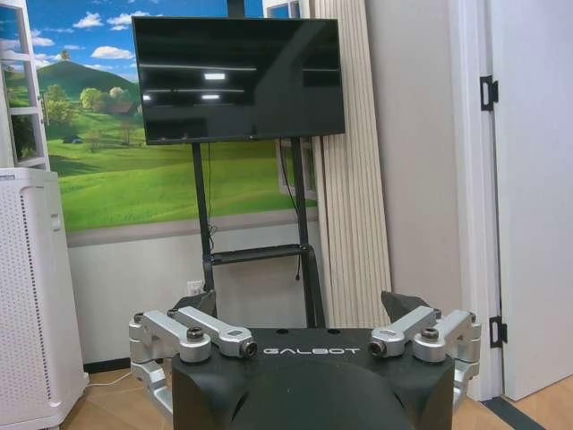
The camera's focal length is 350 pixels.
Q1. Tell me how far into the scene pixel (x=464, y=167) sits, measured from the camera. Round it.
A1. The image puts pixel (x=464, y=167) at a depth of 131 centimeters.

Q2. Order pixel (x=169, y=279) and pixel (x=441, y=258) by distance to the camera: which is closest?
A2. Between pixel (x=169, y=279) and pixel (x=441, y=258), the one that comes first in depth is pixel (x=441, y=258).

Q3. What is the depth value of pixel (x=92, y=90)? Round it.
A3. The distance from the camera to pixel (x=92, y=90) is 174 centimeters.

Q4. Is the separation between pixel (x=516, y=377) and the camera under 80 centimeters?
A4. no

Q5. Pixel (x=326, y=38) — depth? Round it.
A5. The range from the camera to pixel (x=326, y=38) is 167 centimeters.

